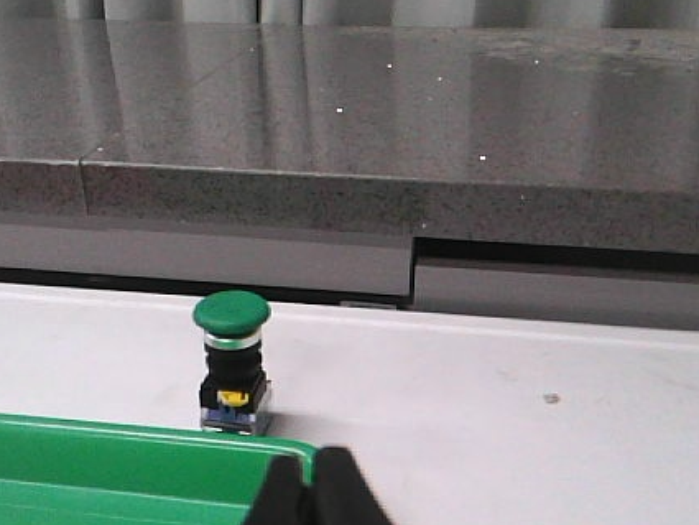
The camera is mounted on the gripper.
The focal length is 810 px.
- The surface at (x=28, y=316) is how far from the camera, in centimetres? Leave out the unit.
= 54.2
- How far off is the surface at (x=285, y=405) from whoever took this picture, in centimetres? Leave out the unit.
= 45.4
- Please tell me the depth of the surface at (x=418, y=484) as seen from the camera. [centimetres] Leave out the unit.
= 39.5
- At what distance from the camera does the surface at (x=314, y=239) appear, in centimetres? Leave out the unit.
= 55.1
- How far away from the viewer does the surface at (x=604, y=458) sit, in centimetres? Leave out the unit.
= 41.9
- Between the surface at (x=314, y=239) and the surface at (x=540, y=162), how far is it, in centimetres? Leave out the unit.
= 15.6
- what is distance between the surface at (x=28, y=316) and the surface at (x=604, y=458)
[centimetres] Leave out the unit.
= 37.4
